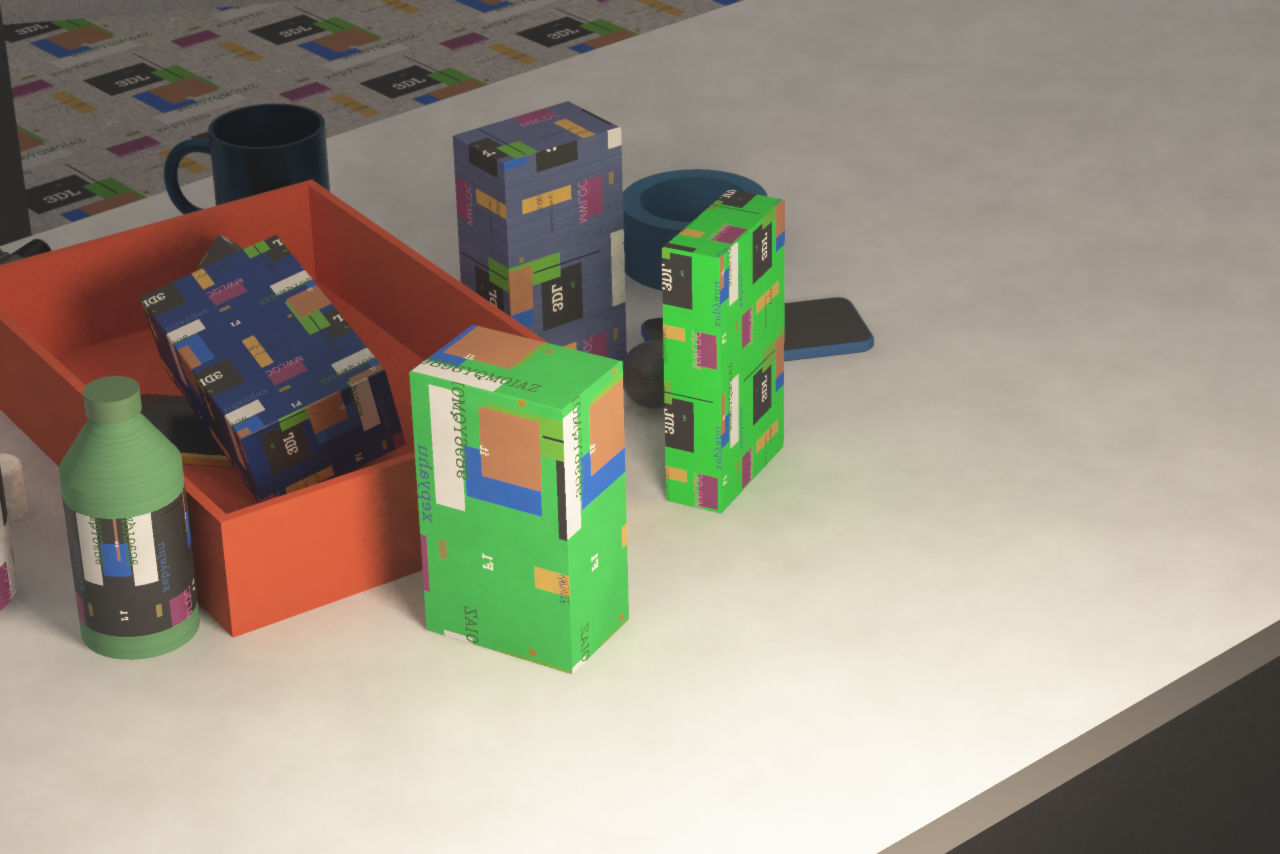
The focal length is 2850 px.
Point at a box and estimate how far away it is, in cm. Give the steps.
Location: (522, 496)
Endpoints: (515, 335), (523, 659)
Size in the image = √((523 − 515)² + (659 − 335)²) = 324 px
True size ≈ 17.9 cm
Depth = focal length × true size / size in the image = 2850 × 17.9 / 324 = 157.5 cm
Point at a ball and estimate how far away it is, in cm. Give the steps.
Location: (645, 374)
Endpoints: (643, 342), (644, 406)
Size in the image = √((644 − 643)² + (406 − 342)²) = 64 px
True size ≈ 4.0 cm
Depth = focal length × true size / size in the image = 2850 × 4.0 / 64 = 178.1 cm
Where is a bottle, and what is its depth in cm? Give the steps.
Location: (128, 529)
Endpoints: (109, 376), (144, 658)
Size in the image = √((144 − 109)² + (658 − 376)²) = 284 px
True size ≈ 16.0 cm
Depth = focal length × true size / size in the image = 2850 × 16.0 / 284 = 160.6 cm
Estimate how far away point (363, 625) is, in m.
1.605
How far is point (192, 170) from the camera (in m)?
4.240
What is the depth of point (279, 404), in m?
1.685
